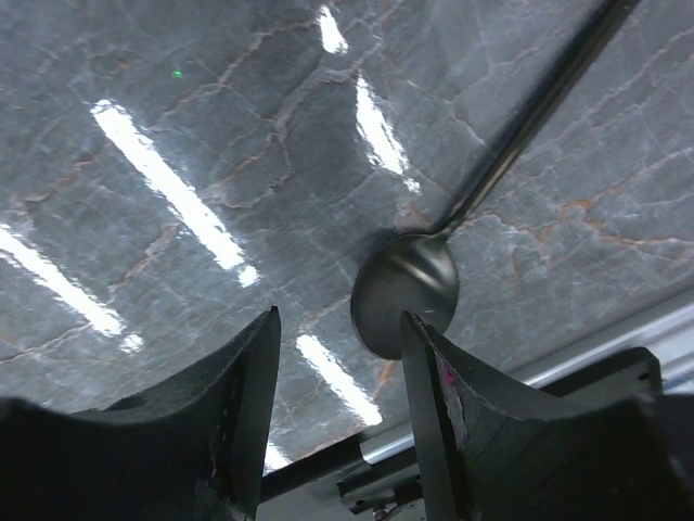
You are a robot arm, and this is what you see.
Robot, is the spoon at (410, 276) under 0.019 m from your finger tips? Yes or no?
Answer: no
